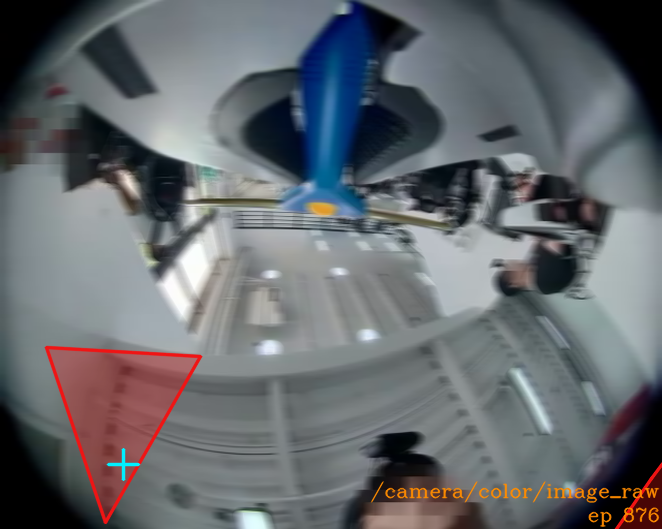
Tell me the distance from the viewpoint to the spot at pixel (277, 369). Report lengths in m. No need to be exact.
1.2 meters

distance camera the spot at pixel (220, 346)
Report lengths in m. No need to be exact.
3.5 meters

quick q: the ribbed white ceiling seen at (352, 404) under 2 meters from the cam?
yep

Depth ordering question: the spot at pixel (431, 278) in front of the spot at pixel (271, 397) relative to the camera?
nope

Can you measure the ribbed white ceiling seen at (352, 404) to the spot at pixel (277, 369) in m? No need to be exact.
0.8 meters

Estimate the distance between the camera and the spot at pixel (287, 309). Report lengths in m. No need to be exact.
6.1 meters

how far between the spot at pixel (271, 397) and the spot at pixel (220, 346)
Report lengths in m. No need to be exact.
3.6 meters

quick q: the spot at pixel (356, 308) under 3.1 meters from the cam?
nope

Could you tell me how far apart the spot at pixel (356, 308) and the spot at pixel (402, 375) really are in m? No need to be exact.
5.5 meters

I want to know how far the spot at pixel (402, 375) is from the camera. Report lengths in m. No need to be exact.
1.5 meters

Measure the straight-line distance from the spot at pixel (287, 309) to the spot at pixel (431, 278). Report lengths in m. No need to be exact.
5.4 meters

